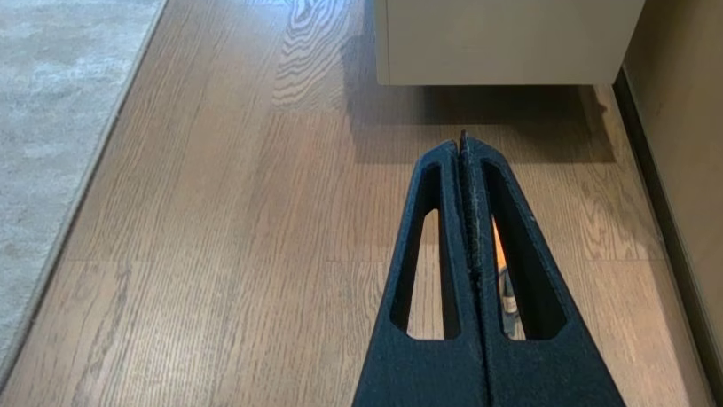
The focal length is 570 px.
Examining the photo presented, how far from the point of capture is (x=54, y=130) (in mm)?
1035

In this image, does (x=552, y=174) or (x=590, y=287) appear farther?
(x=552, y=174)

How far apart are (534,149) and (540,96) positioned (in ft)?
0.449

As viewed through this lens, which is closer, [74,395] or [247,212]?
[74,395]

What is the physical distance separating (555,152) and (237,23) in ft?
2.299

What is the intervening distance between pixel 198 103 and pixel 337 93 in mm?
254

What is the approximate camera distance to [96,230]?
0.914m

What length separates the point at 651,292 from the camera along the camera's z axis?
2.574ft

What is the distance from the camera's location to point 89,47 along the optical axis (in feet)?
3.816

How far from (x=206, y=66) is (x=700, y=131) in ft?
2.851

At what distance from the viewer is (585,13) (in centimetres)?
77.5

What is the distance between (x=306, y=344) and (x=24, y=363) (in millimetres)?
373

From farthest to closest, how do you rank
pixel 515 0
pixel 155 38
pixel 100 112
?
pixel 155 38 > pixel 100 112 > pixel 515 0

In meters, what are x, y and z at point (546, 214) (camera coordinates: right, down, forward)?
(0.291, 0.016, 0.878)

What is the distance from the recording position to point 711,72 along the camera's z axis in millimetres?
682

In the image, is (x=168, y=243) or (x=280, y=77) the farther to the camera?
(x=280, y=77)

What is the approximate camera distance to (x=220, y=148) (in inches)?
39.15

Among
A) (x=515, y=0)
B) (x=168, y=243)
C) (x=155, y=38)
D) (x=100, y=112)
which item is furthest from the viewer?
(x=155, y=38)

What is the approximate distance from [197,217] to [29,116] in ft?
1.338

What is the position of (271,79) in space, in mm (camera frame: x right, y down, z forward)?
(-170, -237, 1090)

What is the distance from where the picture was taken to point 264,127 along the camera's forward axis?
1.017 metres

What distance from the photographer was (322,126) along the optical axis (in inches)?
39.83

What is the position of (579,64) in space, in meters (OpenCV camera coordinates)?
(0.339, -0.217, 0.849)
